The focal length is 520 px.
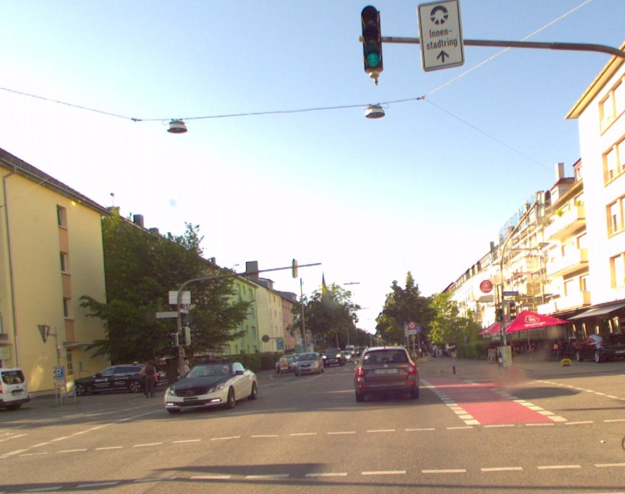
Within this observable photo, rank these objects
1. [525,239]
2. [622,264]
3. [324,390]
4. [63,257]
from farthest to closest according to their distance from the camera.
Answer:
[525,239], [63,257], [622,264], [324,390]

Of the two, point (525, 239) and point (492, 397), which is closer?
point (492, 397)

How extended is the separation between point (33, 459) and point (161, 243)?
25.3 meters

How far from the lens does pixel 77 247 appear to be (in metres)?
35.9

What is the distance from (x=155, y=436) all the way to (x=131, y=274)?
24.4m

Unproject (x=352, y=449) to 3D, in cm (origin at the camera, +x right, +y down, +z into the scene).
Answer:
(60, 290, 724)

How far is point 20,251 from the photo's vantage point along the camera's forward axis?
1198 inches

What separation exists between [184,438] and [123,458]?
5.03ft

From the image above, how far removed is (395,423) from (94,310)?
27628 millimetres

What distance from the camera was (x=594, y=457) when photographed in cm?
574

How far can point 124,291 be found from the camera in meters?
36.7

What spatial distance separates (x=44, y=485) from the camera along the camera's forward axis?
6.63 metres

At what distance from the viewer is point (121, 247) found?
42110 mm

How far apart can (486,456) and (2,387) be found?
21.7 meters

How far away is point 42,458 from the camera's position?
356 inches

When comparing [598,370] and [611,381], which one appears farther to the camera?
[598,370]

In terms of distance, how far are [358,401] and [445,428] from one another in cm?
503

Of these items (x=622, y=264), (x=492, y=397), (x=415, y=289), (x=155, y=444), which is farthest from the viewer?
(x=415, y=289)

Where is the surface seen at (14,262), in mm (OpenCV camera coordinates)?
(-15237, 1076, 29839)

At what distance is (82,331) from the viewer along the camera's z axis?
34.7 metres

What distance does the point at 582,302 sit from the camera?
31.8 metres

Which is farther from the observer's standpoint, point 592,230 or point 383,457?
point 592,230

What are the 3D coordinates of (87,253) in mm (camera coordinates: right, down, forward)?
(-14372, 712, 36780)
